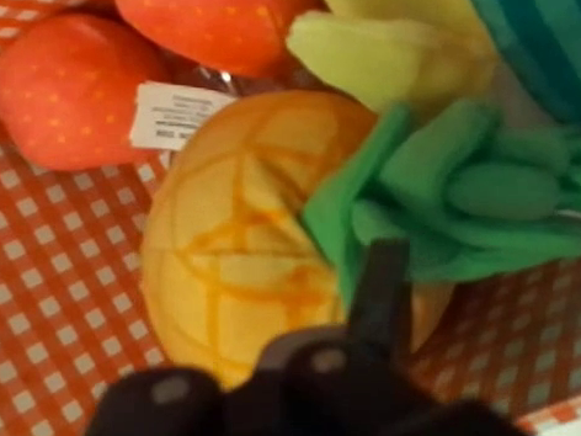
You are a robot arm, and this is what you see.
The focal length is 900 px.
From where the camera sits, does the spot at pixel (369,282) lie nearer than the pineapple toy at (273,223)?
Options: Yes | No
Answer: Yes
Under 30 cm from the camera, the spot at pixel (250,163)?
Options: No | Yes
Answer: Yes
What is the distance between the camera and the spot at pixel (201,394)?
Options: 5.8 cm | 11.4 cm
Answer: 11.4 cm
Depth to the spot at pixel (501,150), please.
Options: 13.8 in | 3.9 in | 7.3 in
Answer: 7.3 in
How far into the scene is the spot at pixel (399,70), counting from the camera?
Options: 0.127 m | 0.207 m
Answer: 0.207 m
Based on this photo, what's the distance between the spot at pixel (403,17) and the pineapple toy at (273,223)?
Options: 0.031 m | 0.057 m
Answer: 0.057 m
